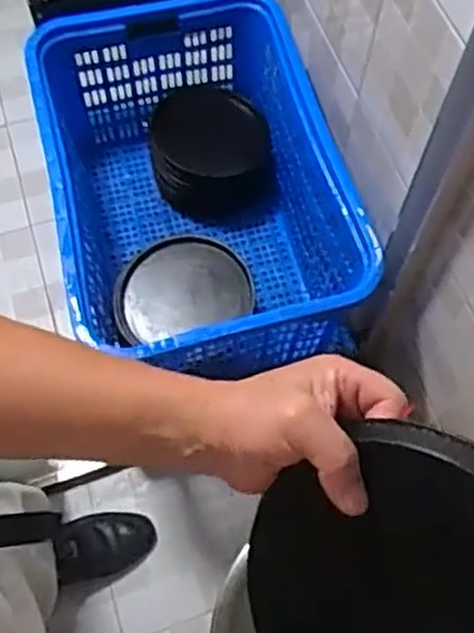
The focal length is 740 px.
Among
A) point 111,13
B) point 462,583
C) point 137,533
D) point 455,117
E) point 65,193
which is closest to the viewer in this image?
point 462,583

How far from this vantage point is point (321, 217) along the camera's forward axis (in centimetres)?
125.8

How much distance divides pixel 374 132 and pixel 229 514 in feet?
2.440

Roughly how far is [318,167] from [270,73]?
22.7 centimetres

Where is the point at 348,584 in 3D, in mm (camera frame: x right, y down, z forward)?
(67, 158, 466)

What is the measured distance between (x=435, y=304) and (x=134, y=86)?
2.384 ft

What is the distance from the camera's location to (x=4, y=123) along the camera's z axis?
5.360 ft

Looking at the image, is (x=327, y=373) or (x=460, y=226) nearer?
(x=327, y=373)

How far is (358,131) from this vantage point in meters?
1.197

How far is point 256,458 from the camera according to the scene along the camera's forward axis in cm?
44.8

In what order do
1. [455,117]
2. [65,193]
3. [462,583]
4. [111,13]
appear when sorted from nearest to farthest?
1. [462,583]
2. [455,117]
3. [65,193]
4. [111,13]

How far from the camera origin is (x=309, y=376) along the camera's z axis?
0.460m

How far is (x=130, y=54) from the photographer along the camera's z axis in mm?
1323

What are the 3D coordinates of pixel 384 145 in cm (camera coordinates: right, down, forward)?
(23.5, -27.3, 115.5)

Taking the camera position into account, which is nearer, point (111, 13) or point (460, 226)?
point (460, 226)

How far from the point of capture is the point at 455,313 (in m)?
1.042

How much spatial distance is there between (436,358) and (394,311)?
103mm

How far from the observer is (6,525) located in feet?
1.976

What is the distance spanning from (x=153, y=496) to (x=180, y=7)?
2.915ft

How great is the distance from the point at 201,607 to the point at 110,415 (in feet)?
3.203

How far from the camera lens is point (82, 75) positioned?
133.1cm

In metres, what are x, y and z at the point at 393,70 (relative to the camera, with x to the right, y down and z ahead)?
(0.229, -0.358, 1.043)

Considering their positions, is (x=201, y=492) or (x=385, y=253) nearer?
(x=385, y=253)
